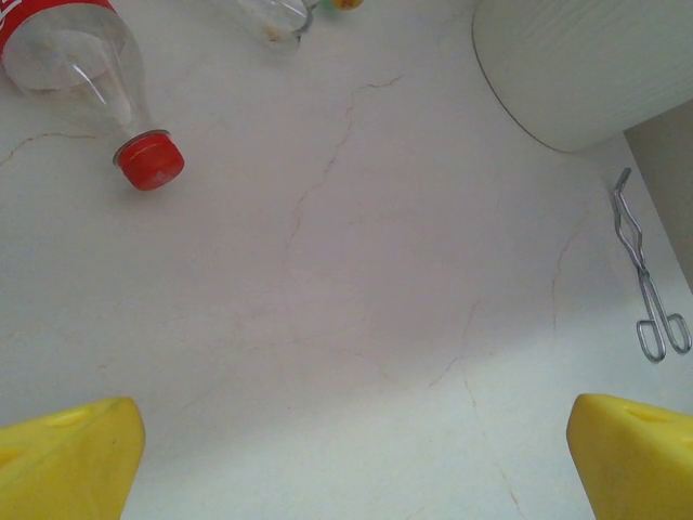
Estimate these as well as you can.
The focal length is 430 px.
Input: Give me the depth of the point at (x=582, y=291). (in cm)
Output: 43.6 centimetres.
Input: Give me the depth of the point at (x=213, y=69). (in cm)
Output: 29.7 centimetres.
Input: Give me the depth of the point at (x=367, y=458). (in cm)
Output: 26.6 centimetres.
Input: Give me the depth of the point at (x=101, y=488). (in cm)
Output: 8.1 centimetres.
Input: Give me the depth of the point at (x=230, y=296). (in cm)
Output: 25.4 centimetres.
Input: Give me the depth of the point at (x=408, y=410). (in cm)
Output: 29.2 centimetres.
